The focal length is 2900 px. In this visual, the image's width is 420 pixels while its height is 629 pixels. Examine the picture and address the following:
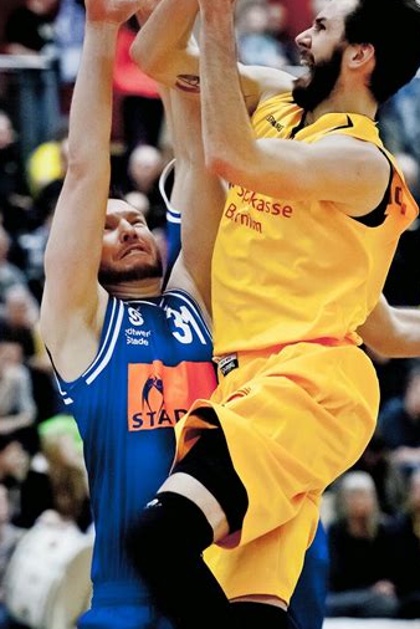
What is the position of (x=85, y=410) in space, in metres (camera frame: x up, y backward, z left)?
(-0.25, -7.48, 0.32)

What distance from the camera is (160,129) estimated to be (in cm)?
1992

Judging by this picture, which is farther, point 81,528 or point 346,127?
point 81,528

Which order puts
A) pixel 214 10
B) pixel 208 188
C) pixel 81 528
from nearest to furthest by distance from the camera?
pixel 214 10
pixel 208 188
pixel 81 528

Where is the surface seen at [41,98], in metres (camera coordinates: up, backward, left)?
(1.41, -18.98, 1.10)

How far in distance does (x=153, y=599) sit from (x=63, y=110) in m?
12.5

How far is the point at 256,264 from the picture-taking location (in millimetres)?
7308

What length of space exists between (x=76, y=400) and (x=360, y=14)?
127 centimetres

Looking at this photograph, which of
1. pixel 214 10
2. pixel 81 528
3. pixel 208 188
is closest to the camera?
pixel 214 10

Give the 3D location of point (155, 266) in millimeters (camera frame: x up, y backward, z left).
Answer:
(133, -8047, 150)

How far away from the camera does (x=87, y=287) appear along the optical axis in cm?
747

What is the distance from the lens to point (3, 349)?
17.4 meters

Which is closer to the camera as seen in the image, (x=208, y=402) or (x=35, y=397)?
(x=208, y=402)

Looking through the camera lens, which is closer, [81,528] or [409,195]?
[409,195]

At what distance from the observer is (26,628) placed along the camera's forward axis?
52.5ft

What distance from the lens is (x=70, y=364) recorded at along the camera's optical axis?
750 centimetres

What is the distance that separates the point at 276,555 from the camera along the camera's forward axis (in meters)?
7.08

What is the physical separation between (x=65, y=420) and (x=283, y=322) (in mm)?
9963

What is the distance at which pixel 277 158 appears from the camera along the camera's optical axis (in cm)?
697

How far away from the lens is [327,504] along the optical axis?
61.0ft

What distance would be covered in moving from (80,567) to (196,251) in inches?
315

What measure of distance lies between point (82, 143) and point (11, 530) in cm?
908

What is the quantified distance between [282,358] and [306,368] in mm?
90
